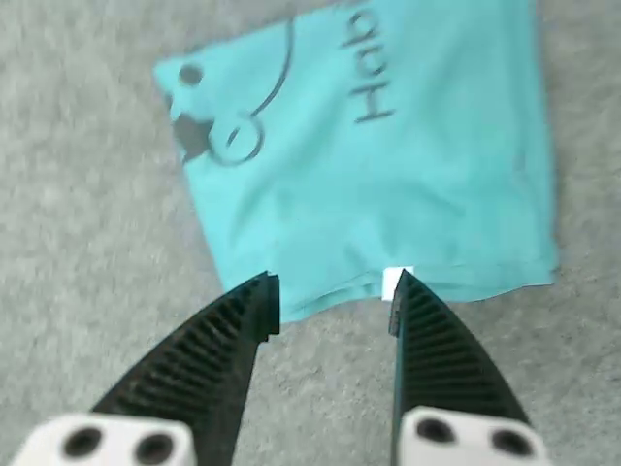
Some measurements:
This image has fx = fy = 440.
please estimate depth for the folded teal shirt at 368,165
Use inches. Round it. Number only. 8
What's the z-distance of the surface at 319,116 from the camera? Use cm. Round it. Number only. 21
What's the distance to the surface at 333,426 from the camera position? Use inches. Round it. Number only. 10
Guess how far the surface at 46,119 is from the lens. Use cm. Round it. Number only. 23
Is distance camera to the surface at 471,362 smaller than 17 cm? Yes
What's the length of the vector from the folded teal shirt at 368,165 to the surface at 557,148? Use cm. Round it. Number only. 10
